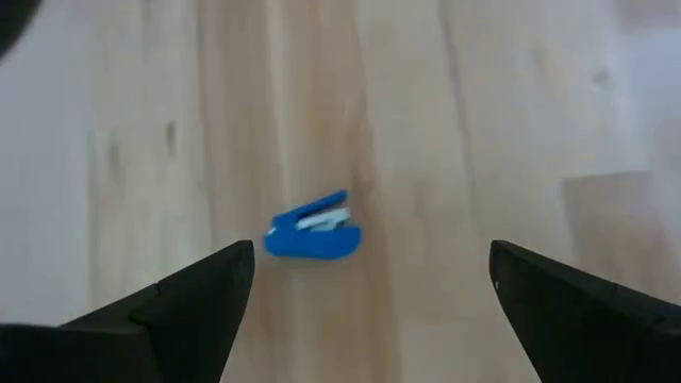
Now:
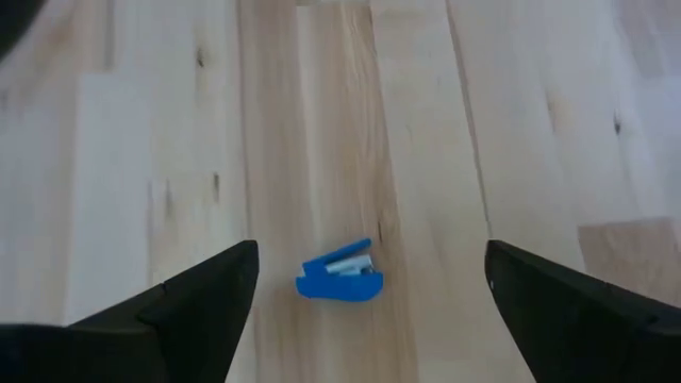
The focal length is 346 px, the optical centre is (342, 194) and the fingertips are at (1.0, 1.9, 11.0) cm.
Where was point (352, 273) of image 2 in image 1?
[325, 228]
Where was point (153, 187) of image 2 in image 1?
[95, 137]
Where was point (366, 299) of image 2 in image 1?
[340, 256]
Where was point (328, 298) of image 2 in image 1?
[298, 256]
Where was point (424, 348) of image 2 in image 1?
[401, 306]
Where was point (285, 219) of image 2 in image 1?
[251, 172]
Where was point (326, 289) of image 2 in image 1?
[296, 246]
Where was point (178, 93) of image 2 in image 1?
[123, 32]
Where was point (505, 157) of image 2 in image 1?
[490, 111]
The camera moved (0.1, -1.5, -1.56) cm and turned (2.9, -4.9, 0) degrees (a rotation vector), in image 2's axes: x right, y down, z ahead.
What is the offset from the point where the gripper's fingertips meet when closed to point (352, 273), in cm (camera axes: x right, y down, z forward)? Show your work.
Same point in image 1: (325, 228)
Lens distortion: small
Corrected for the turn = (325, 228) rotated by (-2.9, 4.9, 0) degrees = (355, 246)
Disparity in y = 246 - 273 = -27 px
Pixels from centre = 246 - 194 = 52 px
Depth = (focal length * move down - pixels from centre * move ahead) / disparity = (346 * (-1.5) - 52 * (-1.56)) / (-27) = (-519 - (-81.12)) / (-27) = -437.88 / (-27) = 16.2 cm
Right of the camera = (x - centre x) * depth / focal length = (352 - 342) * 16.2 / 346 = 0.5 cm
Down from the camera = (y - centre y) * depth / focal length = (273 - 194) * 16.2 / 346 = 3.7 cm
Offset = (right, down, depth) - fingertips = (0.5, 3.7, 16.2) - (1.0, 1.9, 11.0) = (-0.5, 1.8, 5.2) cm
If I closed now, would that point be between the fingertips? no
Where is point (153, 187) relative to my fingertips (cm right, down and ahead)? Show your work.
Same point in image 1: (95, 137)
Lens distortion: small
Corrected for the turn = (95, 137) rotated by (-2.9, 4.9, 0) degrees = (139, 157)
Disparity in y = 157 - 187 = -30 px
Pixels from centre = 157 - 194 = -37 px
Depth = (focal length * move down - pixels from centre * move ahead) / disparity = (346 * (-1.5) - (-37) * (-1.56)) / (-30) = (-519 - 57.72) / (-30) = -576.72 / (-30) = 19.2 cm
Right of the camera = (x - centre x) * depth / focal length = (153 - 342) * 19.2 / 346 = -10.5 cm
Down from the camera = (y - centre y) * depth / focal length = (187 - 194) * 19.2 / 346 = -0.4 cm
Offset = (right, down, depth) - fingertips = (-10.5, -0.4, 19.2) - (1.0, 1.9, 11.0) = (-11.5, -2.3, 8.2) cm
If I closed now, would that point be between the fingertips? no
